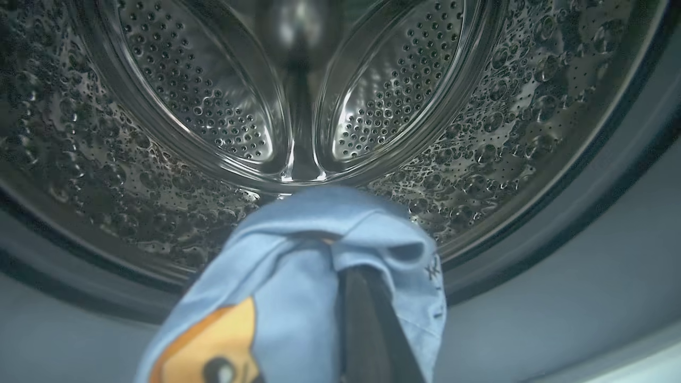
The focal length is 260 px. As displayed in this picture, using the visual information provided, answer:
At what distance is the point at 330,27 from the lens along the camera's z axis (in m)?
0.326

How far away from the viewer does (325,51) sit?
1.130ft

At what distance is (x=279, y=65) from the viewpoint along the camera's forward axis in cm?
35.1

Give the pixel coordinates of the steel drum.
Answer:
[213, 106]

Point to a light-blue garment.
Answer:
[297,276]

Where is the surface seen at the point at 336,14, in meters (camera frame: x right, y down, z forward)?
(-0.003, -0.210, 0.318)

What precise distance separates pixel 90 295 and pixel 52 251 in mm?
32

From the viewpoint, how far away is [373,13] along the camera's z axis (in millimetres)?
326

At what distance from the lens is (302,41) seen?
0.332 m

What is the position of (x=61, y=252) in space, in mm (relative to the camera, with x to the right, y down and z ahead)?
(-159, 39, 142)

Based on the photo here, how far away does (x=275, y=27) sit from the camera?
0.322m

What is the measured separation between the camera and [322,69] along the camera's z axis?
0.358 m

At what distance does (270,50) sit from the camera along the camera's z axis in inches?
13.41
